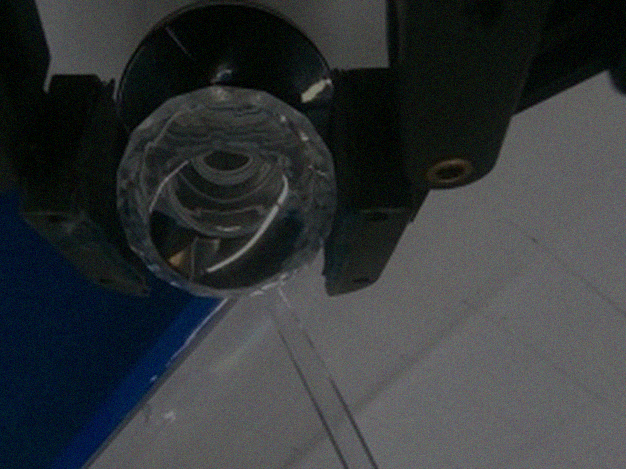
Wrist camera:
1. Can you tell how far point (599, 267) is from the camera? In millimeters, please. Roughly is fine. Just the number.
180
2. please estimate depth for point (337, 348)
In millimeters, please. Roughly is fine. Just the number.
183
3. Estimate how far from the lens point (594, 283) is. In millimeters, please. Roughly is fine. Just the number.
183
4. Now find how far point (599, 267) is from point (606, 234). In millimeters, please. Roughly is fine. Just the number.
13
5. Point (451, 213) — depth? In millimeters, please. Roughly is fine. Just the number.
163
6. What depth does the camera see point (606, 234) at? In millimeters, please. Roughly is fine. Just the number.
174
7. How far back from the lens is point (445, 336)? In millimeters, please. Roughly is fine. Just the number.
187
